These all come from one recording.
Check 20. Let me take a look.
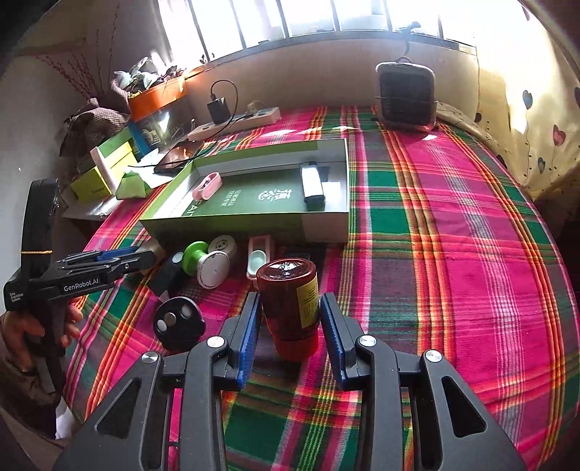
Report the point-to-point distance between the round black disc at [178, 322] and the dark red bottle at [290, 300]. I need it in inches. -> 4.0 in.
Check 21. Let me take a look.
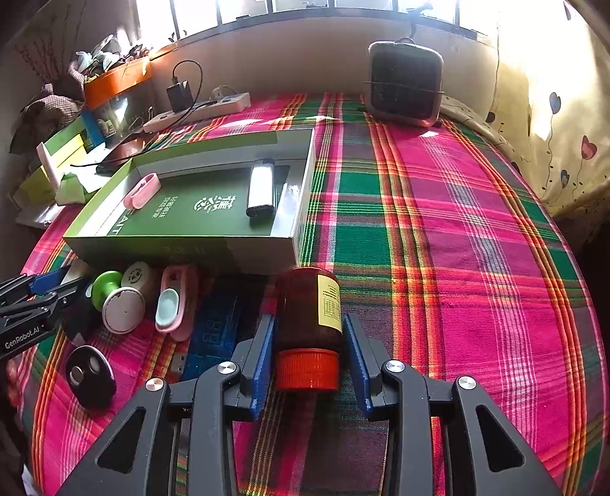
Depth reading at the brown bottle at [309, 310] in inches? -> 4.1 in.
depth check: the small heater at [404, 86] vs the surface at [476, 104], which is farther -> The surface at [476, 104].
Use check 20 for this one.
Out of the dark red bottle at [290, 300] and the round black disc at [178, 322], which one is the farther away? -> The round black disc.
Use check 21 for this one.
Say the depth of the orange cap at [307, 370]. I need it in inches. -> 3.6 in.
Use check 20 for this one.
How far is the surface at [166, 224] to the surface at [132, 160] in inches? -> 20.5 in.
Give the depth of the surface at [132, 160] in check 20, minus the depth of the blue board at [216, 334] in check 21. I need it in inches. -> 16.4 in.
